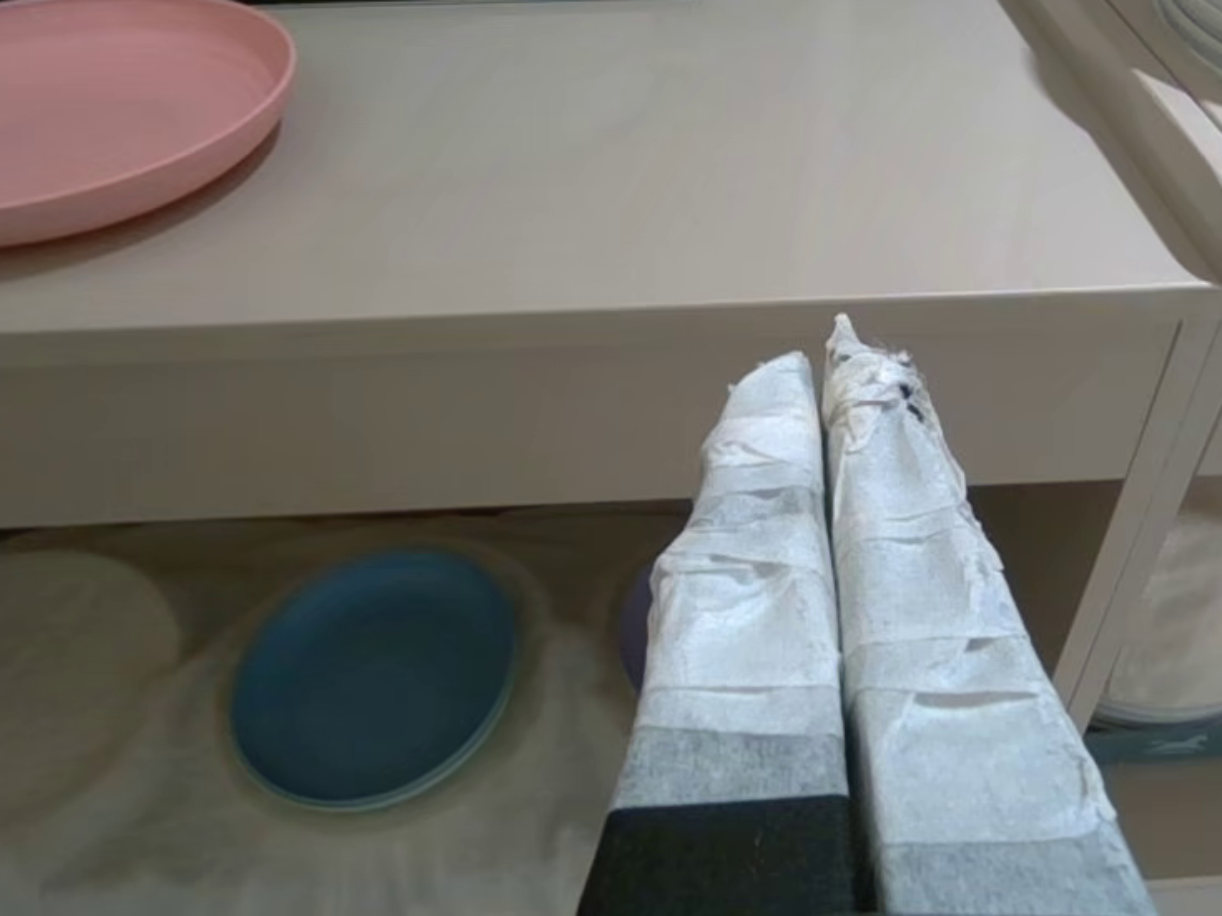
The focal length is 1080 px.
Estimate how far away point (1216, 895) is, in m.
0.725
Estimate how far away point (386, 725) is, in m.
0.709
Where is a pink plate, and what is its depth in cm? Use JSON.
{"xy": [14, 120], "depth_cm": 43.9}
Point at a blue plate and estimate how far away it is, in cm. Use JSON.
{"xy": [383, 655], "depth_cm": 75.0}
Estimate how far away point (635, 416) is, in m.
0.382
